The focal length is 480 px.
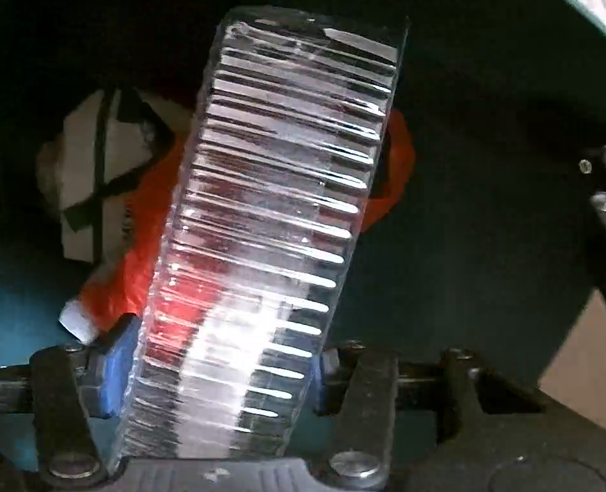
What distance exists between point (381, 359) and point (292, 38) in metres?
0.079

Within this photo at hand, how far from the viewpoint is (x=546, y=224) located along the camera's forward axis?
0.526ft

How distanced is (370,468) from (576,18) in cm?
10.9

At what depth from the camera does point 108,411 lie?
0.305 feet

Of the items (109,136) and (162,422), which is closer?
(162,422)

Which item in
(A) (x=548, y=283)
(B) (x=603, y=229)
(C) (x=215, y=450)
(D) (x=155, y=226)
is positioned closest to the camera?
(B) (x=603, y=229)

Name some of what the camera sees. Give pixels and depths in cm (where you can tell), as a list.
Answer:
- red plastic bag [129, 276]: 20.0 cm
- clear ribbed plastic container [271, 231]
- white crumpled wrapper [105, 173]: 25.3 cm

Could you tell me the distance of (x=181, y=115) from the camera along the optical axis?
25.2 cm

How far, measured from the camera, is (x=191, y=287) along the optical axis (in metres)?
0.119

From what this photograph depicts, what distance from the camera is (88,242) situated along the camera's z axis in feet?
0.860

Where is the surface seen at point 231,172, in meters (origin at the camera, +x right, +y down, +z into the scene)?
(-0.018, -0.018, 0.116)

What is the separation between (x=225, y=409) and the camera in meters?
0.124

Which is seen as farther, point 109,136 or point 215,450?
point 109,136

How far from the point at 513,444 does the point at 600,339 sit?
271mm

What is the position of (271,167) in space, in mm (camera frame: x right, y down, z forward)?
(-8, -19, 116)

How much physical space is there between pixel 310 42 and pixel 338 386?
0.082m

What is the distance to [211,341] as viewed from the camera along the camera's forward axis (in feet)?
0.397

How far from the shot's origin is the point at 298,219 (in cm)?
11.9
